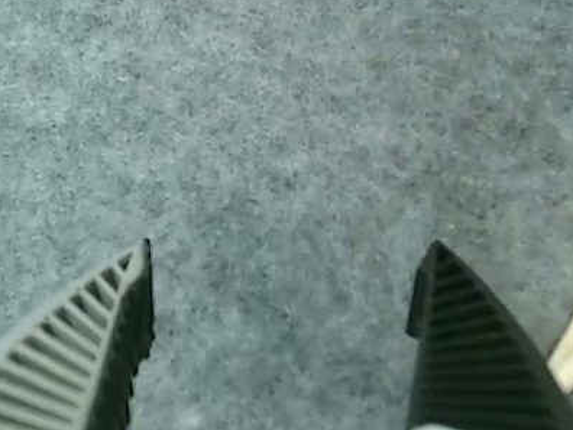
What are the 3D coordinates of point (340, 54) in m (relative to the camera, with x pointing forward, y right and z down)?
(0.196, 0.016, -0.048)

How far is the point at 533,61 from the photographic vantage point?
8.02 inches

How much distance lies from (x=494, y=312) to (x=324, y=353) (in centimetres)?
7.6

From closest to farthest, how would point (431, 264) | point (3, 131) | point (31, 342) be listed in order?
point (31, 342) < point (431, 264) < point (3, 131)

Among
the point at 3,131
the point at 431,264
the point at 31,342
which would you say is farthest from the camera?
the point at 3,131

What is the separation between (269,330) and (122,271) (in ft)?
0.235

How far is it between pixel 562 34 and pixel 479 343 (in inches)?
5.46

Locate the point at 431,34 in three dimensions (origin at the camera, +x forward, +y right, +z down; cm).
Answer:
(20.1, 4.4, -5.5)

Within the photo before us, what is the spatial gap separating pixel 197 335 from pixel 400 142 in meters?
0.080

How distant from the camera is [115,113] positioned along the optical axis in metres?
0.184

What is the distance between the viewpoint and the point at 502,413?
91mm

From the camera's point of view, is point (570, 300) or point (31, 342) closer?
point (31, 342)

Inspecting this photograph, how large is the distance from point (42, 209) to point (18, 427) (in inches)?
4.09

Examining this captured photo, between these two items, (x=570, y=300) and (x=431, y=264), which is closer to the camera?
(x=431, y=264)

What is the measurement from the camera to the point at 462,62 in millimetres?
201

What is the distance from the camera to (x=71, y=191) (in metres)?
0.178

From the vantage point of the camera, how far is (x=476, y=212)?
19.2 centimetres

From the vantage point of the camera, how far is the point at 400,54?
199mm

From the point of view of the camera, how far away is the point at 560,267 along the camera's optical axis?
192 mm

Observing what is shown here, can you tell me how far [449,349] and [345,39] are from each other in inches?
4.70

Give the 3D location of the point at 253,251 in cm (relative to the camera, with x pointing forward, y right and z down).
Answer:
(18.2, -0.9, 1.0)

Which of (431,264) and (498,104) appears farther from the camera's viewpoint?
(498,104)

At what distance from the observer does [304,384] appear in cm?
17.8
